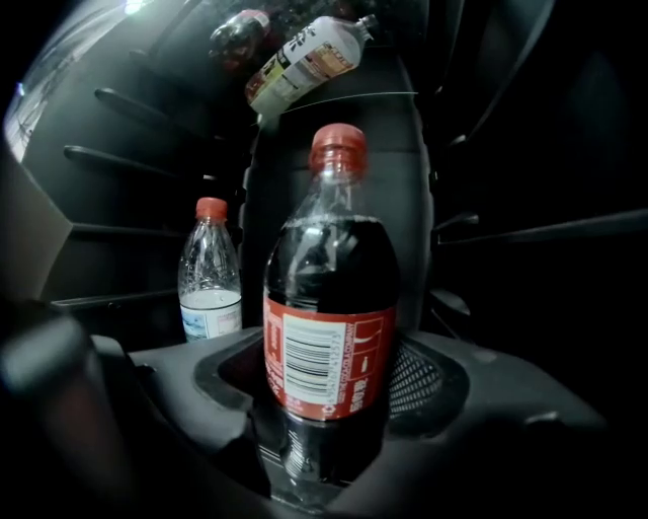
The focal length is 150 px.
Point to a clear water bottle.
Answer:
(210, 274)

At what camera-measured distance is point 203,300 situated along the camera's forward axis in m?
0.119

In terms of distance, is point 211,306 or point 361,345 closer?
point 361,345

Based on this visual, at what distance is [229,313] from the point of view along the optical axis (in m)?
0.133

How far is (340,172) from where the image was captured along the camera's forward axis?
0.232 ft

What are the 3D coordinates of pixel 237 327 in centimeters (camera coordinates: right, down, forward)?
(-9.6, 7.8, 14.2)

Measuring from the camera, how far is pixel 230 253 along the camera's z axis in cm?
14.9

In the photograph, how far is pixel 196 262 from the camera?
0.128 m

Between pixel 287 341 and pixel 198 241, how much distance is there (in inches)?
5.83

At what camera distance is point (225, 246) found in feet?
0.477

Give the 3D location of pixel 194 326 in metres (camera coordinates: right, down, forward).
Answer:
(-0.126, 0.068, 0.111)

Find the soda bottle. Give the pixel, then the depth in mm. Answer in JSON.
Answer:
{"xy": [329, 304], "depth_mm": 52}

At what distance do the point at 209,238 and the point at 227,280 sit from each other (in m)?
0.047

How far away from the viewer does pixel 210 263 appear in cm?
13.2

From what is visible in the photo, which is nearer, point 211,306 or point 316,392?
point 316,392

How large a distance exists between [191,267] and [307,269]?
149 mm

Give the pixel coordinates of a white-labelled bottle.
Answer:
(304,60)

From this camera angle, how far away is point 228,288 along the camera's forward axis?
5.51 inches
